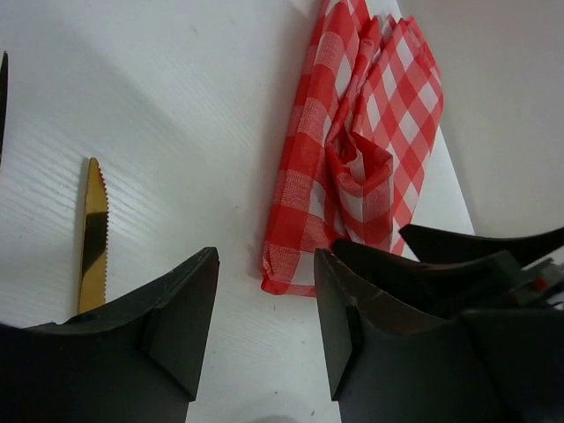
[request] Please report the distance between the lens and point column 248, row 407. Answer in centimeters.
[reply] 26.1cm
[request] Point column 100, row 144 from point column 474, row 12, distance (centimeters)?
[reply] 48.8cm
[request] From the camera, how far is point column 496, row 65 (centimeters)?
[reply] 49.0cm
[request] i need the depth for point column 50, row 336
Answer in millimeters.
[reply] 43mm
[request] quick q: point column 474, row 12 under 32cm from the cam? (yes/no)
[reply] No
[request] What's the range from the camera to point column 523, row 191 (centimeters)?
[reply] 69.7cm
